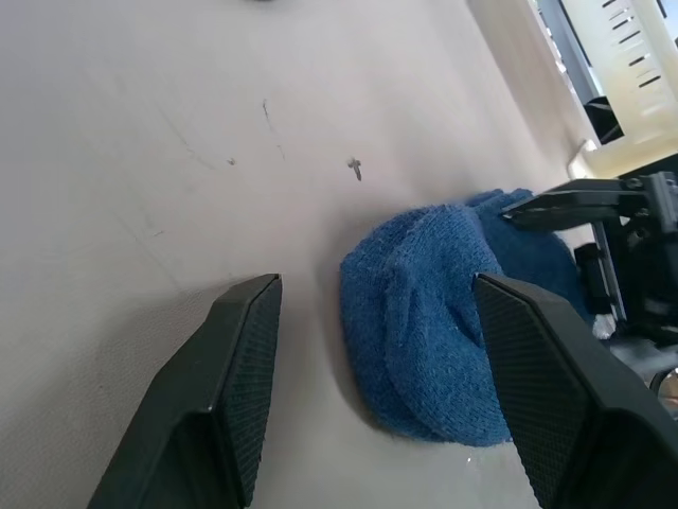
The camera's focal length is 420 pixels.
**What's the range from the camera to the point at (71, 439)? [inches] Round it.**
Roughly 3 inches.

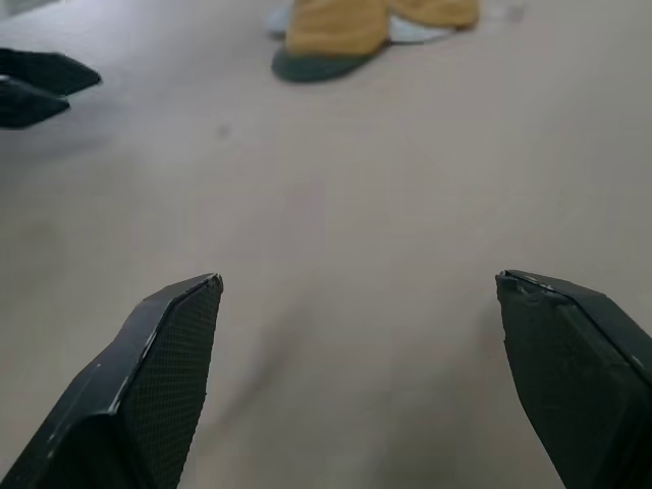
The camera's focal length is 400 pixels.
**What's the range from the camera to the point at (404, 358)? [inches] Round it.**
Roughly 5 inches.

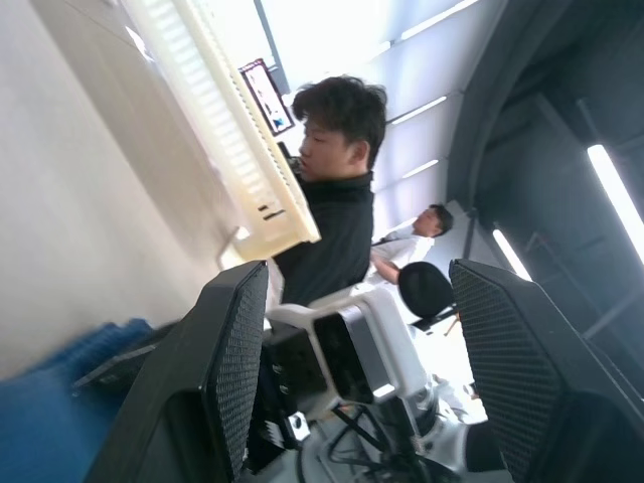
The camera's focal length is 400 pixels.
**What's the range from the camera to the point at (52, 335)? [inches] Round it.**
Roughly 6 inches.

